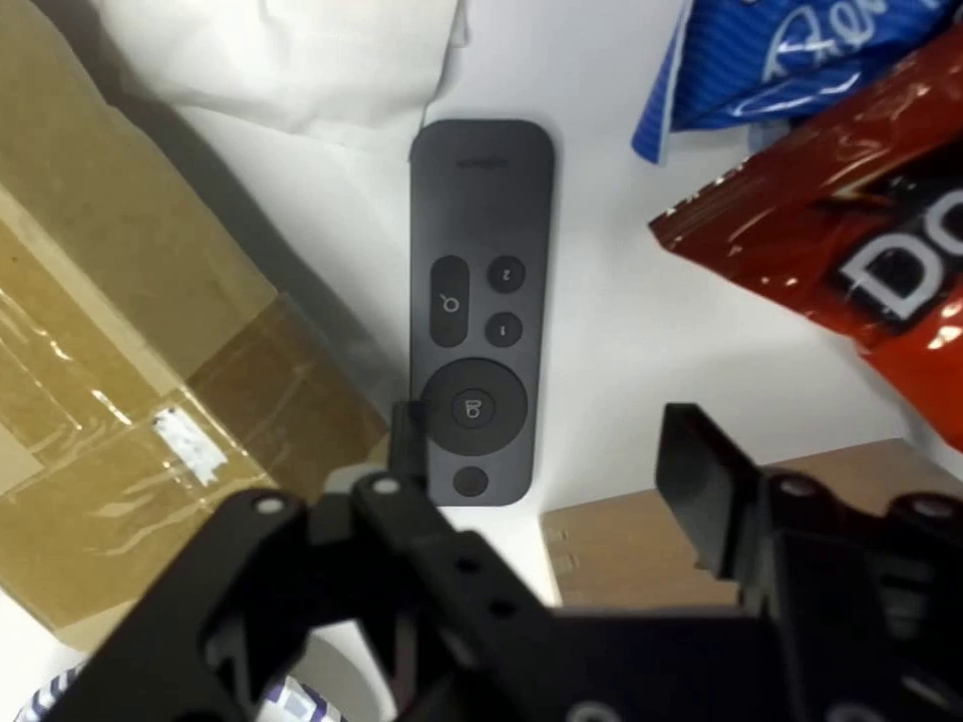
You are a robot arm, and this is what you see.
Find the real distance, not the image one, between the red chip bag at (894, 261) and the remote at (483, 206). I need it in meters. I'd say 0.115 meters.
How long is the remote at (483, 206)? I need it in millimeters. around 139 millimeters
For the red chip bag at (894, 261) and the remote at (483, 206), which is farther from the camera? That's the remote.
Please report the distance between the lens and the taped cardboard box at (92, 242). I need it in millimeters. Around 178 millimeters.
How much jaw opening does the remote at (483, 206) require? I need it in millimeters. My estimate is 46 millimeters.
